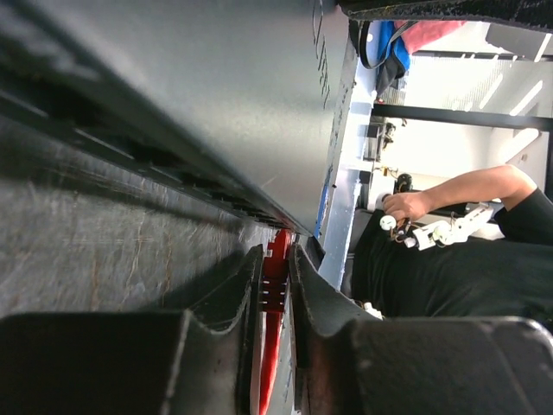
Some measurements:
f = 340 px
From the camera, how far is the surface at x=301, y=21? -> The camera is 2.6 in from the surface at x=301, y=21.
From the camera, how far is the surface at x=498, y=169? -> The camera is 37.2 in from the surface at x=498, y=169.
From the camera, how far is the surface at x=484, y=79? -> The camera is 157.2 in from the surface at x=484, y=79.
